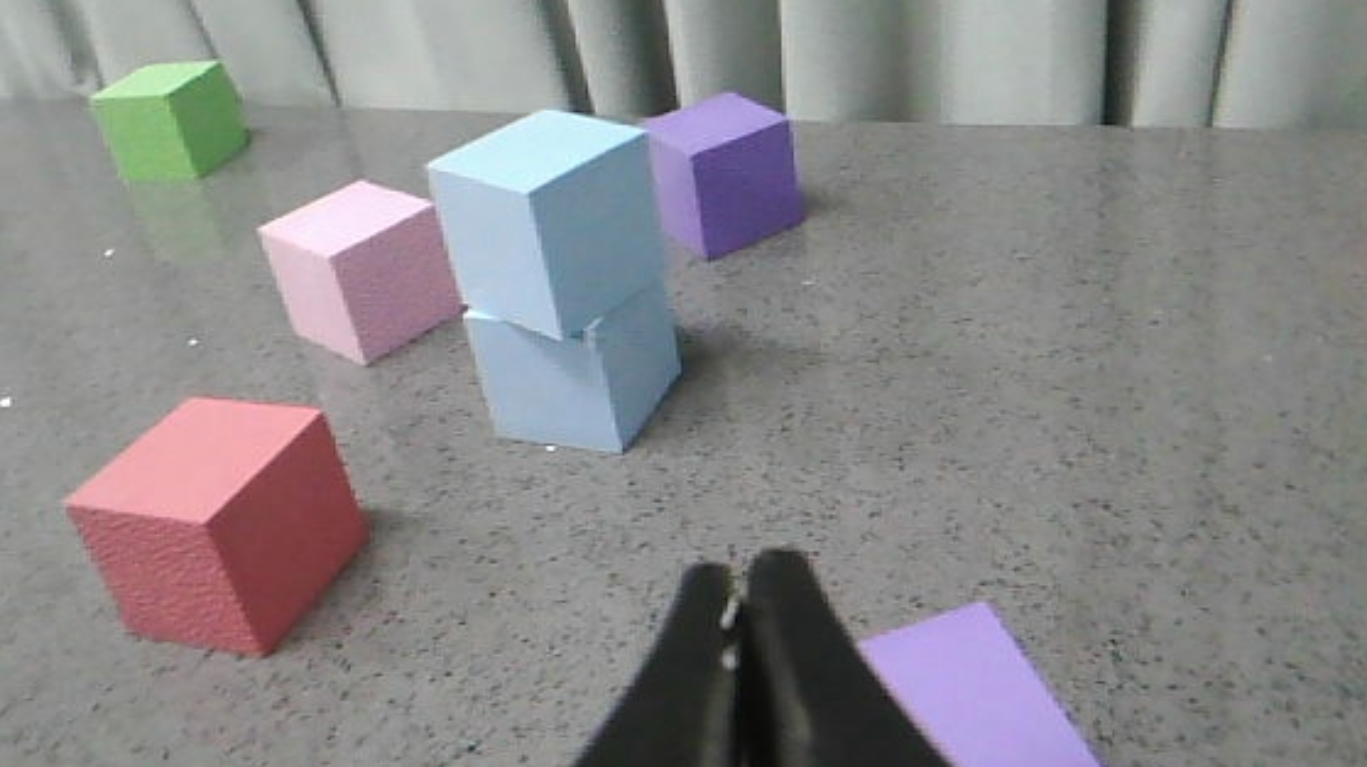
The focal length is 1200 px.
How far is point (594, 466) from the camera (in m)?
0.482
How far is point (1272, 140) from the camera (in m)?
0.650
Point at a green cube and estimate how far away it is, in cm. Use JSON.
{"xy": [167, 121], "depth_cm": 79.3}
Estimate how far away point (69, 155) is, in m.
0.892
